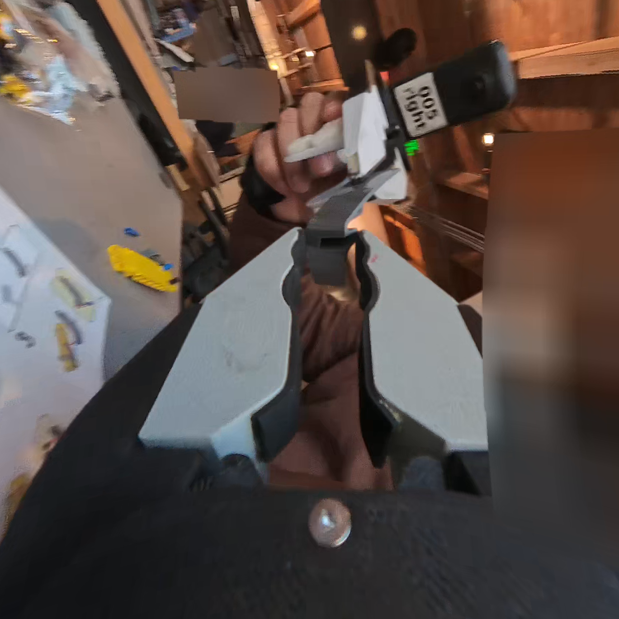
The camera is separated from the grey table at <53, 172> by 10 in.
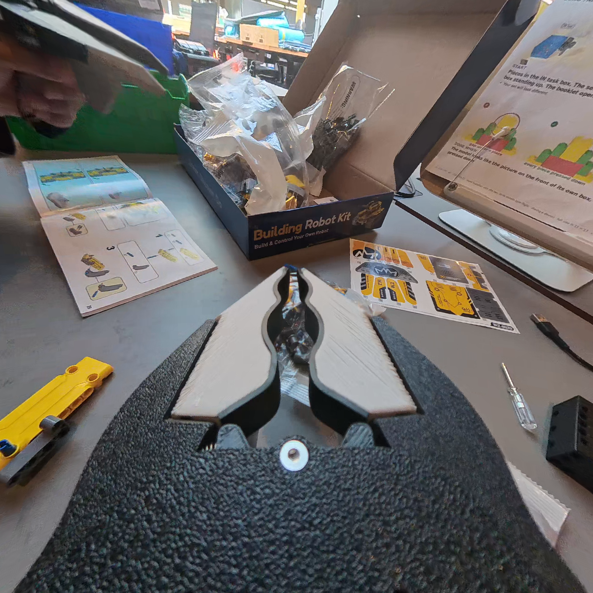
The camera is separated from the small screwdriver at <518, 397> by 8 in.
